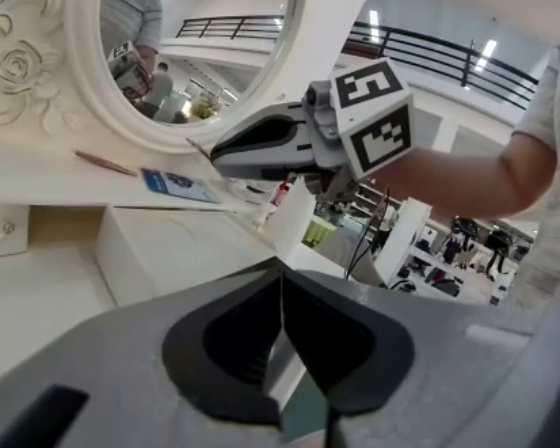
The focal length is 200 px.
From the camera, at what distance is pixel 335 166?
0.165m

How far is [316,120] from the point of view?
0.169 metres

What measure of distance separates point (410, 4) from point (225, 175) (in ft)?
16.881

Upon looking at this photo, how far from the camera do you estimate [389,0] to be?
223.2cm

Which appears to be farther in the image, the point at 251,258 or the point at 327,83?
the point at 251,258

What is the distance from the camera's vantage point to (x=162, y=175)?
0.360 m

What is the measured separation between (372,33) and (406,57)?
2.392 ft

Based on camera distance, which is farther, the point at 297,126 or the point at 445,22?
the point at 445,22

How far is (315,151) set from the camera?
0.172 m

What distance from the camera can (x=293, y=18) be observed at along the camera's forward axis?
15.28 inches

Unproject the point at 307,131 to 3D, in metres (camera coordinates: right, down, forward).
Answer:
(0.027, -0.089, 0.184)

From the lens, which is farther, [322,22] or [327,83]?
[322,22]

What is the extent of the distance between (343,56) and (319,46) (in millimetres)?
2656

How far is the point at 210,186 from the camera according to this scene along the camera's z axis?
46.8 cm

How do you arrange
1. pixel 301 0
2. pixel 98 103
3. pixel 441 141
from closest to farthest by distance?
pixel 98 103, pixel 301 0, pixel 441 141

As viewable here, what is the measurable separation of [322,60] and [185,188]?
27.92 inches

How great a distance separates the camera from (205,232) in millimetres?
322

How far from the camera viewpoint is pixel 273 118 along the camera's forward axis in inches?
7.82

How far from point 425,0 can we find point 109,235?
17.495ft

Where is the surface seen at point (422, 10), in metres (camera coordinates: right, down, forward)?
(2.800, -3.814, 2.030)

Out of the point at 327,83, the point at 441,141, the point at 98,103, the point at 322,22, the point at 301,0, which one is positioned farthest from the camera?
the point at 441,141

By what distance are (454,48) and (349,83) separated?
12.682 feet

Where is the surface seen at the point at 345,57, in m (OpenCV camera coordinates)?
(0.988, -2.387, 2.290)
